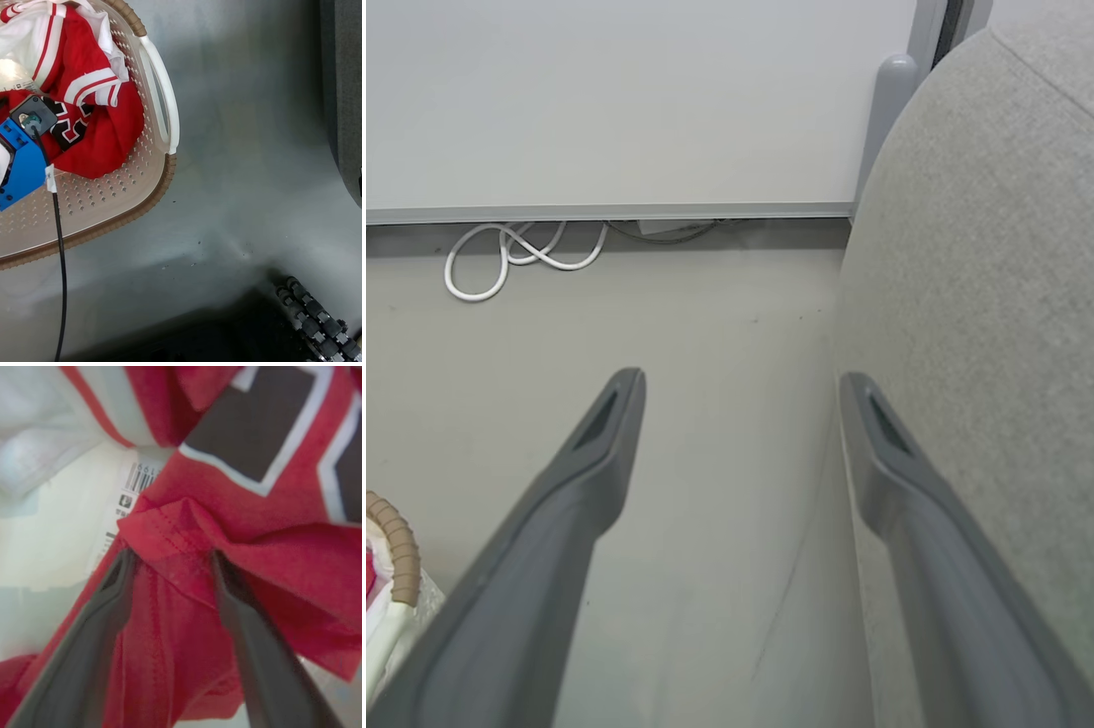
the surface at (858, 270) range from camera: 292 millimetres
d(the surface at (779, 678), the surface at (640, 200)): 504 millimetres
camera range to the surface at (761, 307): 590 millimetres
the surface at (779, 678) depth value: 334 millimetres
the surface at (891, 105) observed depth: 510 millimetres
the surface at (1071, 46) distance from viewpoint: 175 millimetres
